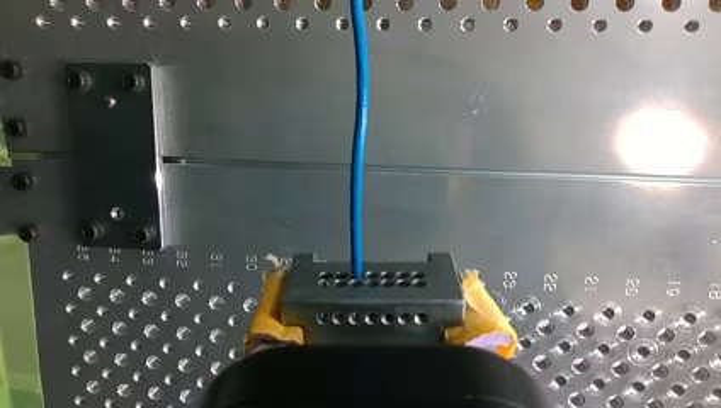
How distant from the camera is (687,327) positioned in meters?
0.26

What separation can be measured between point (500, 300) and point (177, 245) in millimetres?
179

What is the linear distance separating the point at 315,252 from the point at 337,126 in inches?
2.70

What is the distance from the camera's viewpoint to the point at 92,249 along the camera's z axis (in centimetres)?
29.4

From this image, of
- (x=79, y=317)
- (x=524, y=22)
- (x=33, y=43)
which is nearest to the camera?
(x=524, y=22)

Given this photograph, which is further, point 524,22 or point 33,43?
point 33,43

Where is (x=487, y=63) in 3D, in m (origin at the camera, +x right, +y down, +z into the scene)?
(0.060, -0.074, 0.247)

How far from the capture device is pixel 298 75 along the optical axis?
25.9cm

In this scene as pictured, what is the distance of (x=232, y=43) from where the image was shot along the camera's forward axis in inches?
10.23

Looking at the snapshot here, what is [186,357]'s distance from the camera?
301 millimetres

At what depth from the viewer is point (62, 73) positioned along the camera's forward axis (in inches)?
10.80

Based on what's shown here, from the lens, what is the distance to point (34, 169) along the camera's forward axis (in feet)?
0.94

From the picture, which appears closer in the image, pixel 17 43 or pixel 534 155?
pixel 534 155

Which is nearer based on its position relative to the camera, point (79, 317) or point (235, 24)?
point (235, 24)

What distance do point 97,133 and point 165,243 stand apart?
6.9cm

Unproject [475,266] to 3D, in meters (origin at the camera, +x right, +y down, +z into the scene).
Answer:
(0.059, 0.025, 0.268)

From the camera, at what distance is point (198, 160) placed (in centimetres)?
27.5

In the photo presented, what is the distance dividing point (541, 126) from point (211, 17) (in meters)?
0.17

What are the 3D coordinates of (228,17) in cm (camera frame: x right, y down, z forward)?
(-6.7, -10.0, 25.7)

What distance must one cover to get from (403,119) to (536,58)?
2.69 inches

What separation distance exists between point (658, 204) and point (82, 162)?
299mm

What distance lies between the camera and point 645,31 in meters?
0.23

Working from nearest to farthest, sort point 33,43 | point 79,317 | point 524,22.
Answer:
point 524,22 → point 33,43 → point 79,317
